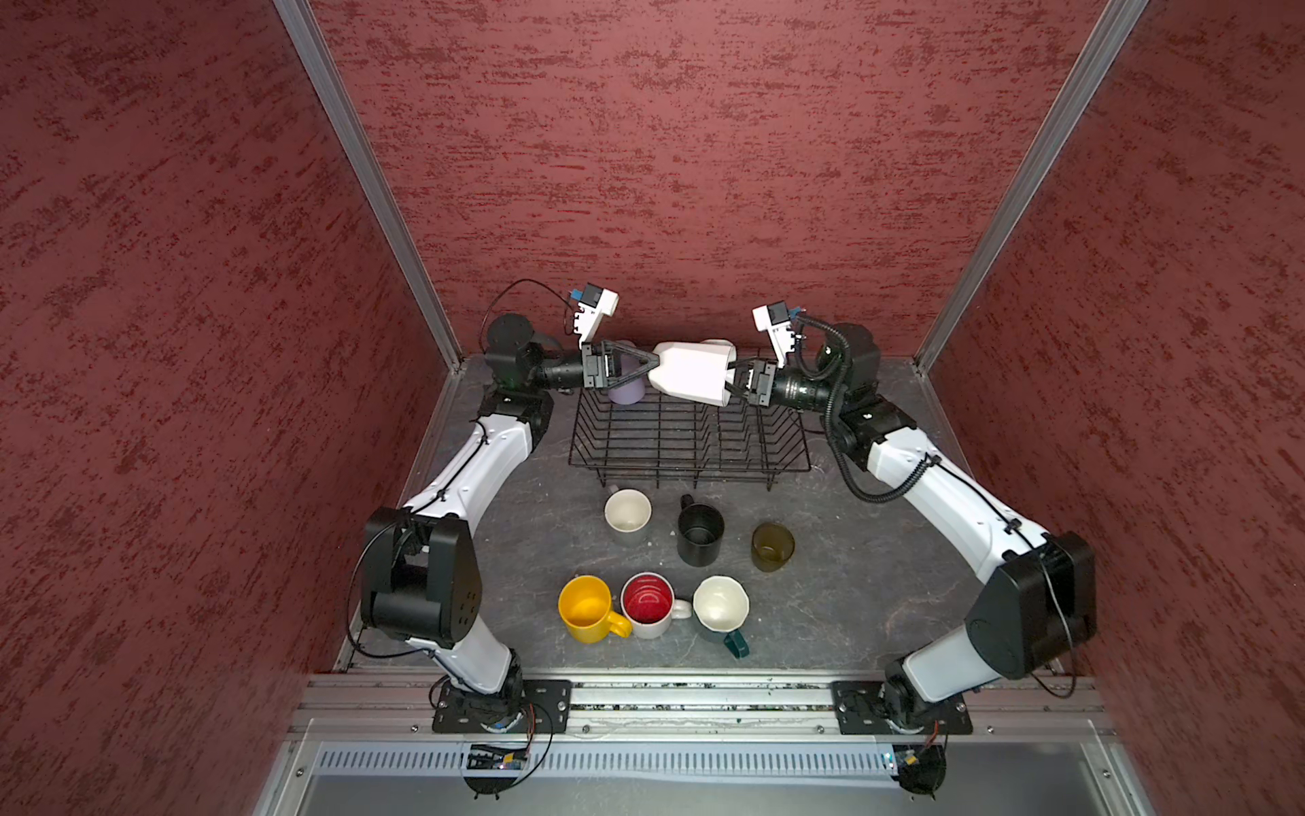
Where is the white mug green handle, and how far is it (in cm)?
(722, 602), 82.6 cm
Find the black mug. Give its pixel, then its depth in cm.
(700, 527), 90.9 cm
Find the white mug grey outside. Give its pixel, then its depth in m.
(625, 509), 0.902 m
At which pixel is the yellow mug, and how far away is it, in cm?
(585, 602), 83.8 cm
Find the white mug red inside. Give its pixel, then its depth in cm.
(649, 601), 85.2 cm
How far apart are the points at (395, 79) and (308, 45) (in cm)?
11.6
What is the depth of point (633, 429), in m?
1.092
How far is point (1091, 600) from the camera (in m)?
0.453
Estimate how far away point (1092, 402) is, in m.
0.785
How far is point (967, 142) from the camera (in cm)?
87.6
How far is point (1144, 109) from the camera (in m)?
0.704
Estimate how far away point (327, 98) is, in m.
0.797
